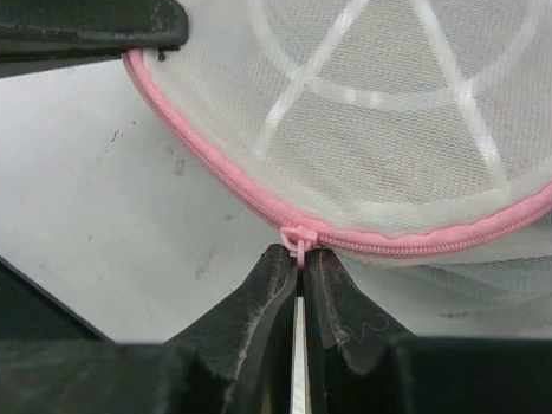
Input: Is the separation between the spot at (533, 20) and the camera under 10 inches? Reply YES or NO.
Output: YES.
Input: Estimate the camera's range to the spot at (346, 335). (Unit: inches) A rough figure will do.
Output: The camera is separated from the spot at (346, 335) by 3 inches.
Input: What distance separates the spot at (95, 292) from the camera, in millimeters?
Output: Looking through the camera, the spot at (95, 292) is about 324 millimeters away.
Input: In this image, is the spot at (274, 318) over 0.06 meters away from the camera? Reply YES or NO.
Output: YES.
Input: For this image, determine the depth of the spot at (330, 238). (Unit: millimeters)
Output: The depth of the spot at (330, 238) is 138 millimeters.
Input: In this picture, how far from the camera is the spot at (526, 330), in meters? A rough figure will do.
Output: Seen from the camera, the spot at (526, 330) lies at a depth of 0.23 meters.
